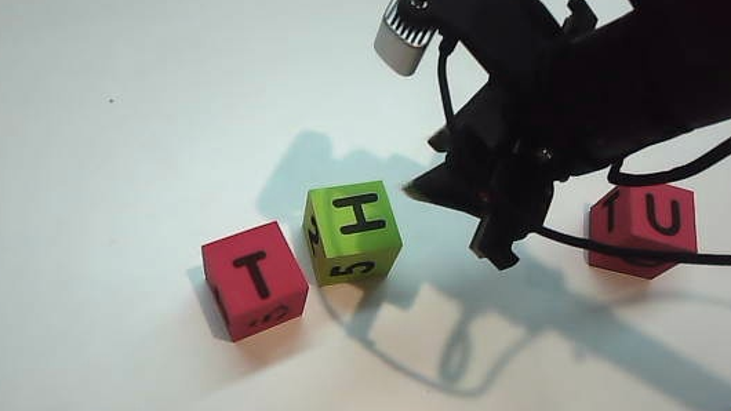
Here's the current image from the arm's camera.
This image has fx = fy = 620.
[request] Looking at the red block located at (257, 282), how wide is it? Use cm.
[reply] Looks like 5.3 cm.
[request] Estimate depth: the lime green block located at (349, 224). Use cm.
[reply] 40.0 cm from the camera.
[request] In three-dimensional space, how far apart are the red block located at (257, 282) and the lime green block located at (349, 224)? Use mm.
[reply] Estimated: 71 mm.
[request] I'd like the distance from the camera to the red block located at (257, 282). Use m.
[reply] It's roughly 0.376 m from the lens.
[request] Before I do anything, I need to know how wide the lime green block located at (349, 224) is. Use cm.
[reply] 6.2 cm, roughly.
